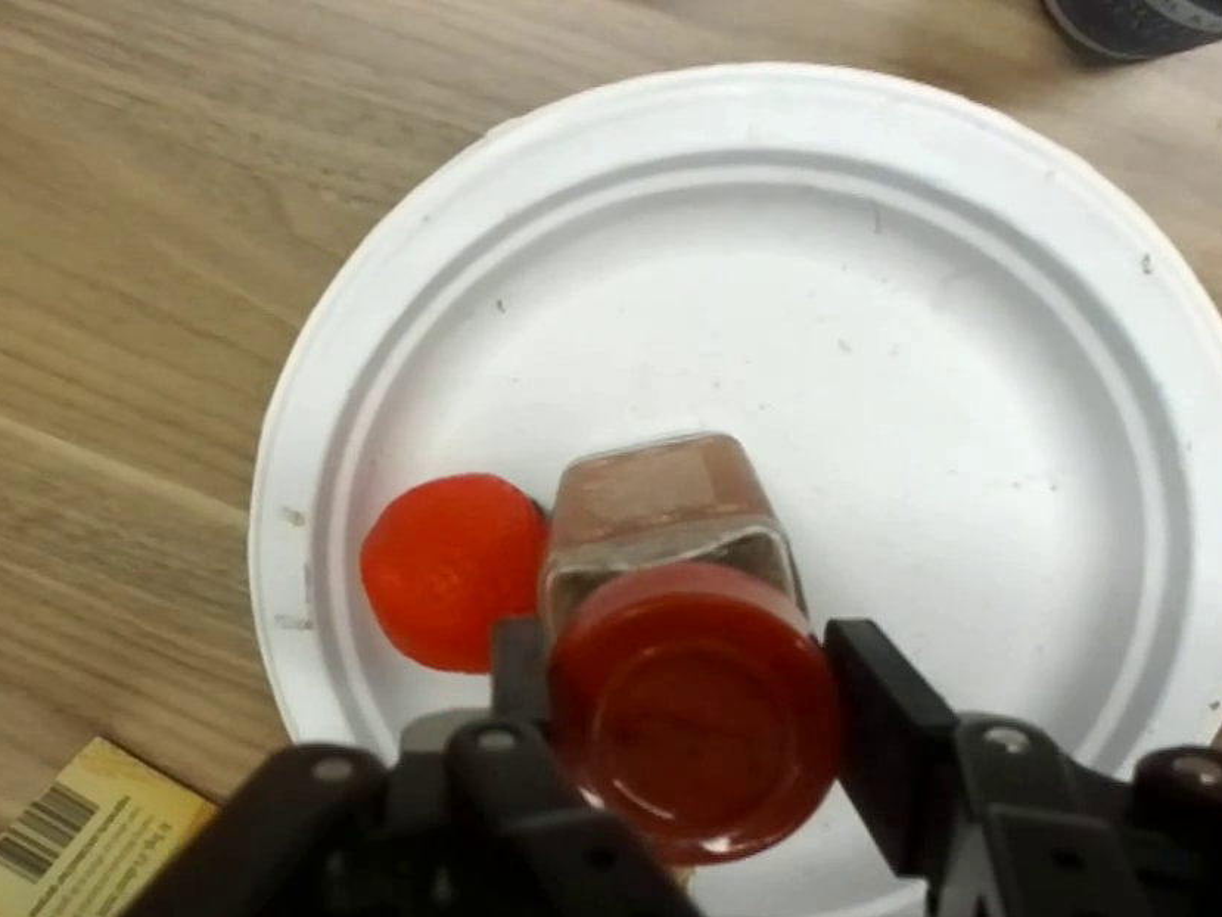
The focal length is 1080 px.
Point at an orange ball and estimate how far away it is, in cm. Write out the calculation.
Pixel: (454, 571)
Edges: (392, 644), (515, 488)
Size in pixels = sqrt((515 - 392)^2 + (644 - 488)^2) = 199 px
Physical size: about 4.3 cm
Depth = focal length * physical size / size in pixels = 1080 * 4.3 / 199 = 23.3 cm
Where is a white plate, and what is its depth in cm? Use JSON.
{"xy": [1181, 443], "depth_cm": 22.0}
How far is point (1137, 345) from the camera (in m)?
0.21
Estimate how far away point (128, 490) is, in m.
0.27
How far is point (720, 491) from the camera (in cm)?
19.8
